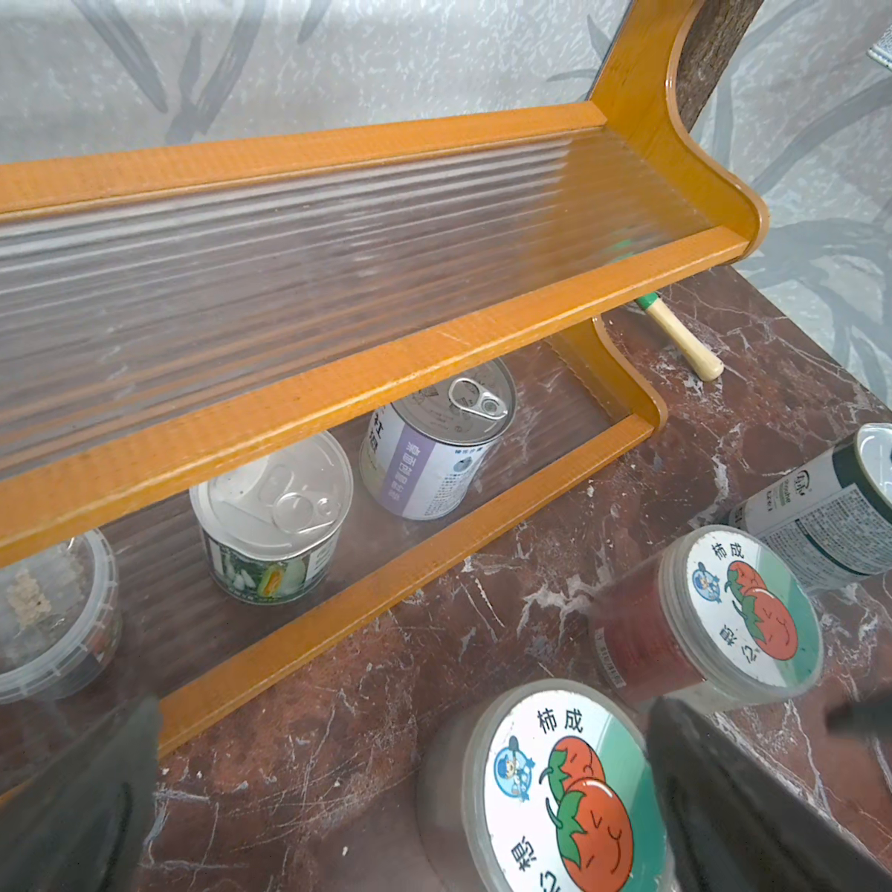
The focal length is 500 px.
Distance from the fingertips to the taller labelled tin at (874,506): 0.326 m.
